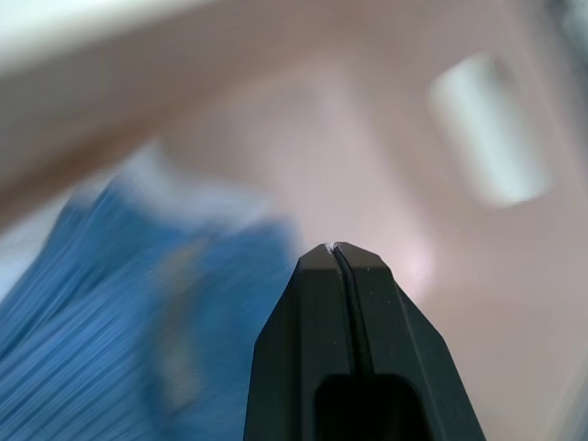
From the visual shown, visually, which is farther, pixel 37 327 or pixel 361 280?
pixel 37 327

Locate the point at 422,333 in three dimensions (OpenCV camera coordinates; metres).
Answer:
(0.021, 0.019, 0.065)

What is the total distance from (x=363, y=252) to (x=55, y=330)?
7.9 cm

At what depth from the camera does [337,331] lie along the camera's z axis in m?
0.063

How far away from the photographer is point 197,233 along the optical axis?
4.87 inches

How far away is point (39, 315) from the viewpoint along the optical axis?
0.099 m

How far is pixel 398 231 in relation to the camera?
19.9 centimetres

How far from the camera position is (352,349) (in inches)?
2.43

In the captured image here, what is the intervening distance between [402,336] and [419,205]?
146 mm

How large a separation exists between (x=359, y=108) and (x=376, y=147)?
21mm

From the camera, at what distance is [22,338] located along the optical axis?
0.097 m

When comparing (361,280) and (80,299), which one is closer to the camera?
(361,280)

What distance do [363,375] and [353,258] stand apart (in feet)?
0.086

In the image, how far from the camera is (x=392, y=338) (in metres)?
0.062

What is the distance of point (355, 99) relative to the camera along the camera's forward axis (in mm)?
179

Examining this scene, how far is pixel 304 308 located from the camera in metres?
0.067

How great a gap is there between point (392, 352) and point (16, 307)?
94 mm

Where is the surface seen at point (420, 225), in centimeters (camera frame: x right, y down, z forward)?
(6.6, 0.3, 20.2)

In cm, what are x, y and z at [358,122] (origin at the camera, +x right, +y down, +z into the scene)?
(3.0, -4.6, 18.2)

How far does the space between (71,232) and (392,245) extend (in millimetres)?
143

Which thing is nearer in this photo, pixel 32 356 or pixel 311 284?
pixel 311 284
